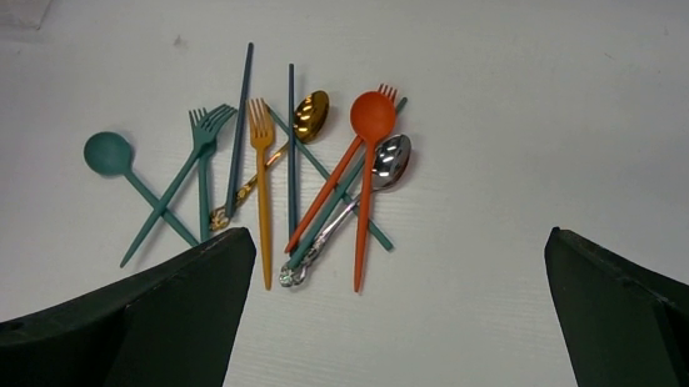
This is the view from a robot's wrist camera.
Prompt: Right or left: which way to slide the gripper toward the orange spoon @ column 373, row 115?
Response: It's left for the orange spoon @ column 373, row 115.

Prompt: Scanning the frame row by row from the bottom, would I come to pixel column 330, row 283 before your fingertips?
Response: Yes.

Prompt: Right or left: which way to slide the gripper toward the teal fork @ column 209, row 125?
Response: It's left for the teal fork @ column 209, row 125.

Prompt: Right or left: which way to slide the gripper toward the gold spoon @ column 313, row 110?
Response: It's left for the gold spoon @ column 313, row 110.

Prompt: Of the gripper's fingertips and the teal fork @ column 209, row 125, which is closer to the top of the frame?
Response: The teal fork @ column 209, row 125 is closer to the top edge than the gripper's fingertips.

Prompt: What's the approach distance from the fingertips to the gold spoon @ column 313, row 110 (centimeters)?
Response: The gold spoon @ column 313, row 110: 25.3 centimeters.

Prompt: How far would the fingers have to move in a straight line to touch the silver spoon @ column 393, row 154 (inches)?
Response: 10.9 inches in a straight line.

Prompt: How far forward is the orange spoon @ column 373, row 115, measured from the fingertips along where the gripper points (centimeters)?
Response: Roughly 24.8 centimeters.

